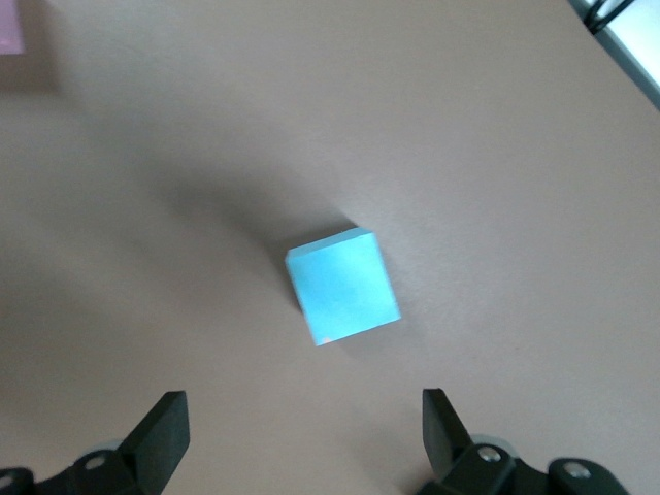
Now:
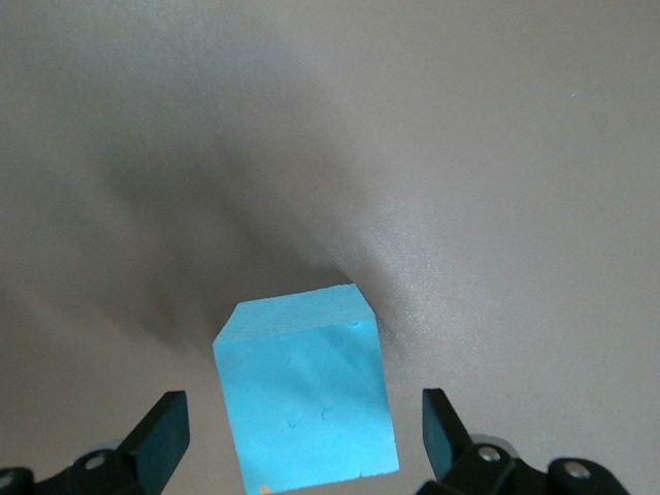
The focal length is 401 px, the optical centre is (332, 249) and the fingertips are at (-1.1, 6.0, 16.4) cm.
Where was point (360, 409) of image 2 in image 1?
[373, 287]
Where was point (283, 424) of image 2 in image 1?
[330, 301]
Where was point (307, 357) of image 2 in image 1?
[340, 262]
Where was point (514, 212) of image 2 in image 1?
[453, 167]
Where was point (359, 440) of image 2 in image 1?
[375, 305]
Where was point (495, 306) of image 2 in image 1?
[451, 228]
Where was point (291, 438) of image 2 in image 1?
[336, 309]
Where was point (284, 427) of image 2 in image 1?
[331, 303]
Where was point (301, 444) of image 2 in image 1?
[342, 312]
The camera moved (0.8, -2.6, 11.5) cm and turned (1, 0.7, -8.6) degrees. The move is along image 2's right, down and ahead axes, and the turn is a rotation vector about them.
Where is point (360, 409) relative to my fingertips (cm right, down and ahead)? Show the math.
Match in image 1: (373, 287)
Lens distortion: small
Corrected for the turn = (373, 287) rotated by (-1, -0.7, 8.6) degrees = (361, 299)
Parallax in y = 299 - 409 = -110 px
Pixels from centre = 299 - 249 = 50 px
Depth = (focal length * move down - pixels from centre * move ahead) / parallax = (401 * (-2.6) - 50 * 11.5) / (-110) = (-1042.6 - 575) / (-110) = -1617.6 / (-110) = 14.7 cm
Right of the camera = (x - centre x) * depth / focal length = (360 - 332) * 14.7 / 401 = 1.0 cm
Down from the camera = (y - centre y) * depth / focal length = (409 - 249) * 14.7 / 401 = 5.9 cm
Offset = (right, down, depth) - fingertips = (1.0, 5.9, 14.7) - (-1.1, 6.0, 16.4) = (2.1, -0.1, -1.7) cm
Between the fingers? maybe
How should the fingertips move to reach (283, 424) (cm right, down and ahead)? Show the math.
Match in image 1: (330, 301)
Lens distortion: small
Corrected for the turn = (330, 301) rotated by (-1, -0.7, 8.6) degrees = (317, 307)
Parallax in y = 307 - 424 = -117 px
Pixels from centre = 307 - 249 = 58 px
Depth = (focal length * move down - pixels from centre * move ahead) / parallax = (401 * (-2.6) - 58 * 11.5) / (-117) = (-1042.6 - 667) / (-117) = -1709.6 / (-117) = 14.6 cm
Right of the camera = (x - centre x) * depth / focal length = (283 - 332) * 14.6 / 401 = -1.8 cm
Down from the camera = (y - centre y) * depth / focal length = (424 - 249) * 14.6 / 401 = 6.4 cm
Offset = (right, down, depth) - fingertips = (-1.8, 6.4, 14.6) - (-1.1, 6.0, 16.4) = (-0.7, 0.4, -1.8) cm
Between the fingers? yes
